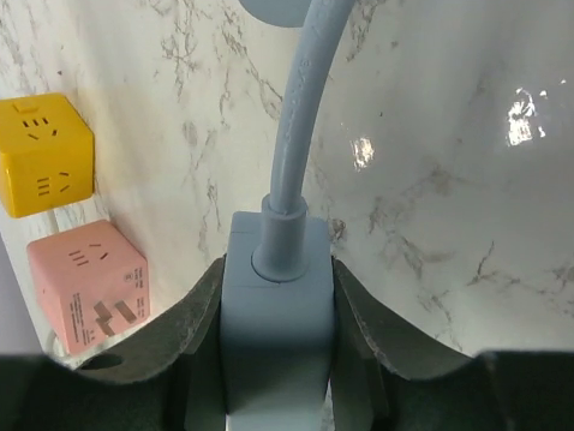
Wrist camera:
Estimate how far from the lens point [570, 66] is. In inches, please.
Close to 4.1 in.

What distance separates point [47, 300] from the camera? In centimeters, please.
About 31.1 cm.

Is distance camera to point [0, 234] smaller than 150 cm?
yes

